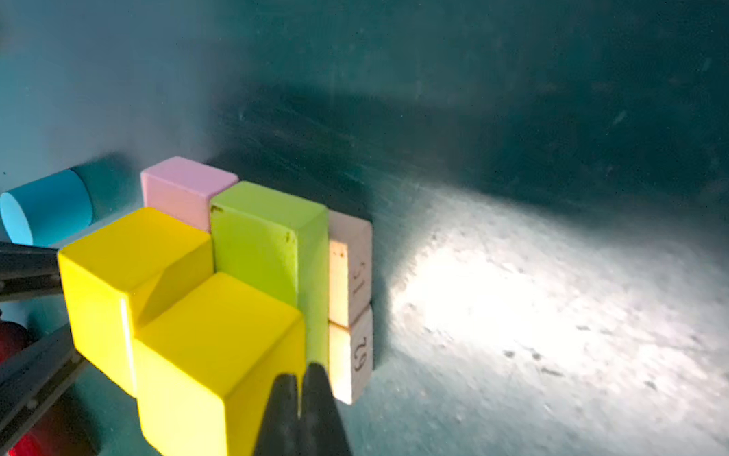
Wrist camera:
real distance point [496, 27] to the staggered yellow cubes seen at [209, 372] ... 0.092 meters.
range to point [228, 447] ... 0.101 meters.
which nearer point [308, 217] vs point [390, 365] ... Point [308, 217].
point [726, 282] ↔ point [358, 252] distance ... 0.075 meters.
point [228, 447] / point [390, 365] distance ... 0.064 meters.
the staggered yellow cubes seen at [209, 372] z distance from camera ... 0.100 meters.
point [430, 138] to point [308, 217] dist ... 0.035 meters.
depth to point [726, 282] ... 0.103 meters.
